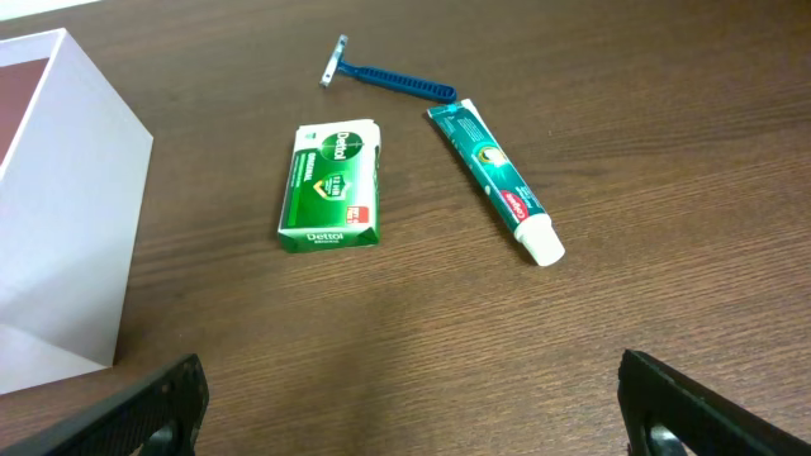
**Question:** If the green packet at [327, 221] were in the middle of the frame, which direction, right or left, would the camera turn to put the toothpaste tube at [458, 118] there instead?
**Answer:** right

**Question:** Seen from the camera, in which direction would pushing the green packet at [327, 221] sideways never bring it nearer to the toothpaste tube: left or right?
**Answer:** left

